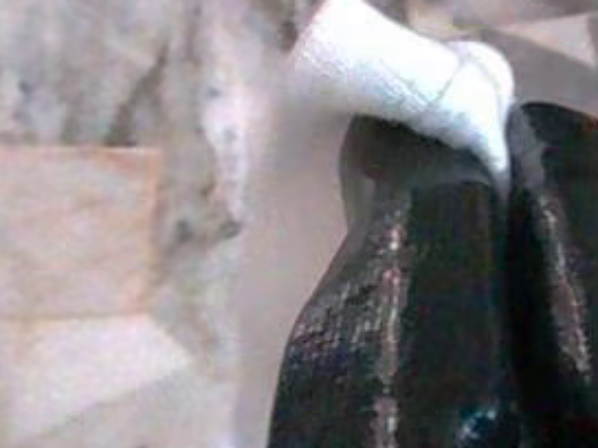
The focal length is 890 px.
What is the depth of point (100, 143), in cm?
91.1
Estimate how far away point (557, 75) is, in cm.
108.1
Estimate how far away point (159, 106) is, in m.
0.95
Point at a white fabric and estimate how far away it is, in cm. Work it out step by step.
Location: (357, 62)
Edges: (301, 33), (505, 121)
Span in pixels = √((505 − 301)² + (121 − 33)²) = 222 px
True span ≈ 2.2 cm
Depth = focal length × true span ÷ span in pixels = 890 × 2.2 ÷ 222 = 8.8 cm
